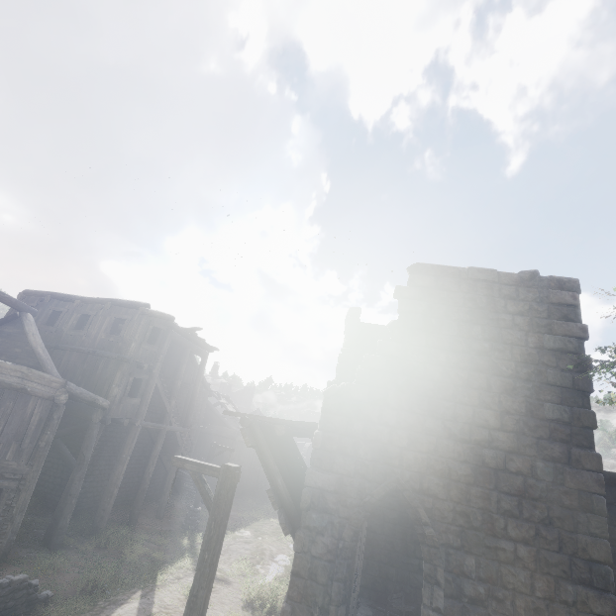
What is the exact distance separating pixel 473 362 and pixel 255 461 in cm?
2970

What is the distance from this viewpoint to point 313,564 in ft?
21.6

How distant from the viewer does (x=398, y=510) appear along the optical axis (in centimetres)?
1141

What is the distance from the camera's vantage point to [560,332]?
7.74 meters

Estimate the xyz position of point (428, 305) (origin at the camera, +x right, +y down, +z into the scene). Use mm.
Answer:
(3221, -45, 8477)

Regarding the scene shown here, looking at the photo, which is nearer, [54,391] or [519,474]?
[519,474]

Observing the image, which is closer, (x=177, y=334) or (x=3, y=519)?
(x=3, y=519)

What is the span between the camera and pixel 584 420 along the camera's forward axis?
695 centimetres

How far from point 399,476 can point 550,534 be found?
3.01 meters

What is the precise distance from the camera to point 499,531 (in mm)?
6425

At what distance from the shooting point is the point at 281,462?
8739mm

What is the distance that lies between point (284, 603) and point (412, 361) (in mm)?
5816

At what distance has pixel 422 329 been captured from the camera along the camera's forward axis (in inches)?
322

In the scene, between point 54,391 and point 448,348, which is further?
point 54,391

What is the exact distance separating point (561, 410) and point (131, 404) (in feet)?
57.0

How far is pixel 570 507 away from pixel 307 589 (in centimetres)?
565

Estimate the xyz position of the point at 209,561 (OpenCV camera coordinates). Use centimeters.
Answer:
(-175, 452, 560)

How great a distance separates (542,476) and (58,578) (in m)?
14.7

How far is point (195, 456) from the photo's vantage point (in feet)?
90.9

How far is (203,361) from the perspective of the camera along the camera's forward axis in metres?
22.1

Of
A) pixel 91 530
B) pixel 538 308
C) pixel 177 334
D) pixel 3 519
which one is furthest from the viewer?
pixel 177 334

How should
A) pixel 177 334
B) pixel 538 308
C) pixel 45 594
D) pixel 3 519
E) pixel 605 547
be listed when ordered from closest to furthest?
pixel 605 547 < pixel 538 308 < pixel 45 594 < pixel 3 519 < pixel 177 334

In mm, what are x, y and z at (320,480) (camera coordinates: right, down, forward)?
(283, 3941, 7149)
